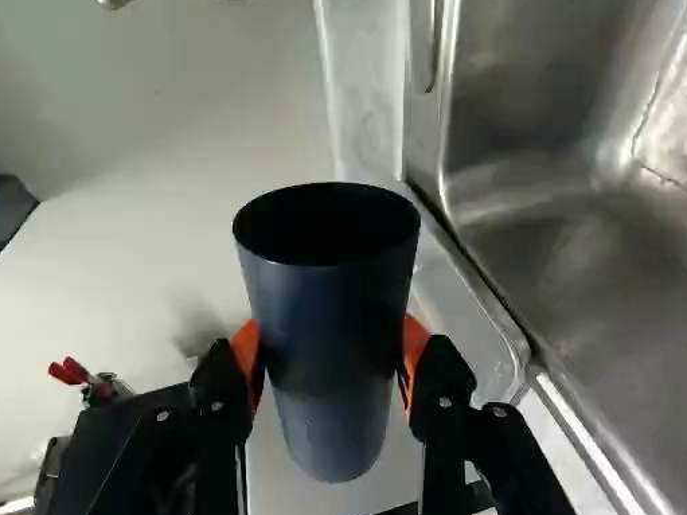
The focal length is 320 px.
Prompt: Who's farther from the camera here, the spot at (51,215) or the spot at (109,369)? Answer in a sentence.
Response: My answer is the spot at (109,369).

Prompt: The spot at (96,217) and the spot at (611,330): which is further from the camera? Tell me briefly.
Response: The spot at (96,217), by depth.

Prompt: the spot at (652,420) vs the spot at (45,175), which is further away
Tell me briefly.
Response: Farther: the spot at (45,175)

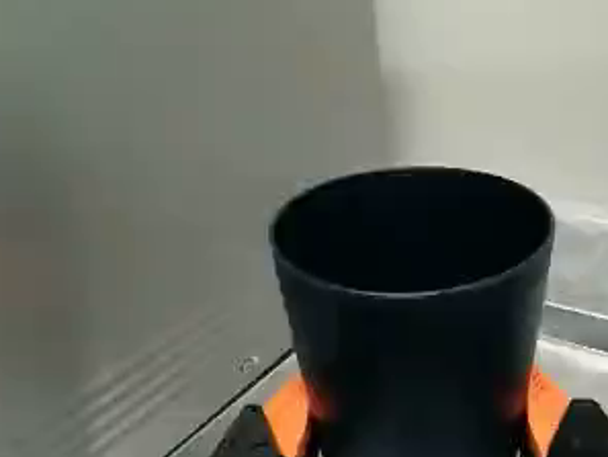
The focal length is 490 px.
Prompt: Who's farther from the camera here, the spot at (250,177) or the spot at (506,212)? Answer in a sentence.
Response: My answer is the spot at (250,177).

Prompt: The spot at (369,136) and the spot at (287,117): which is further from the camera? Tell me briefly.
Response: The spot at (369,136), by depth.

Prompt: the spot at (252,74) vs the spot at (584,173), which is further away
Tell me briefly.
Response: Farther: the spot at (584,173)

